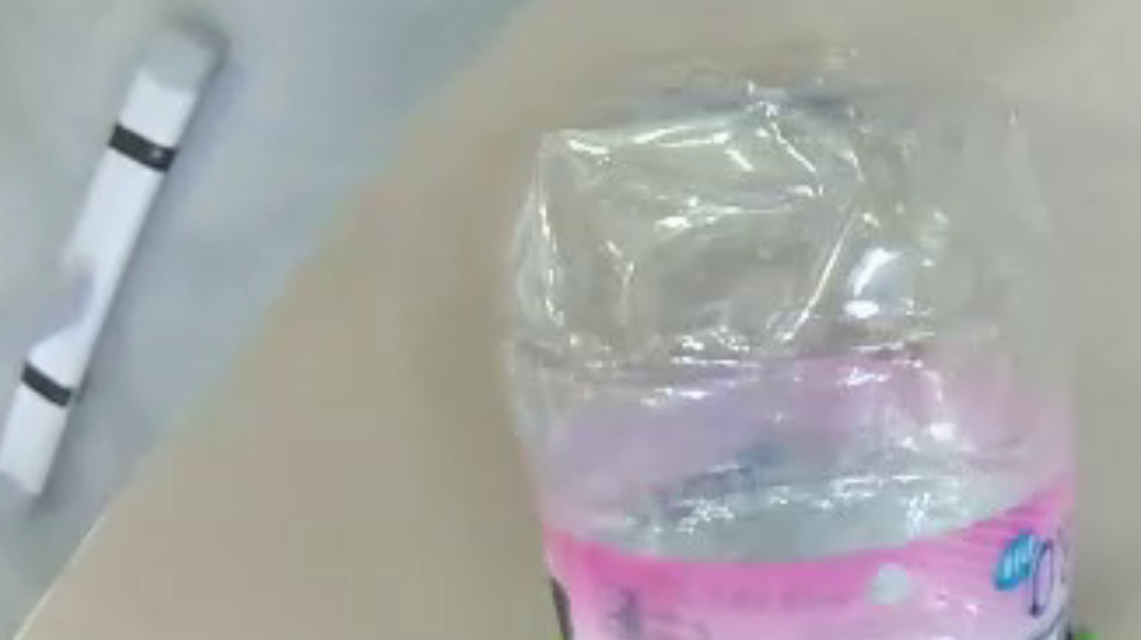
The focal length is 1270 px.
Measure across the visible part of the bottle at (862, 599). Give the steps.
Actual size ≈ 4.9 cm
Endpoints: (564, 636), (1065, 575)
Apparent size = √((1065 − 564)² + (636 − 575)²) = 505 px
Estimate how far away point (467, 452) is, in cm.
15.4
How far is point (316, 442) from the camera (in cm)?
15.4
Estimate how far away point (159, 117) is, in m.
0.98
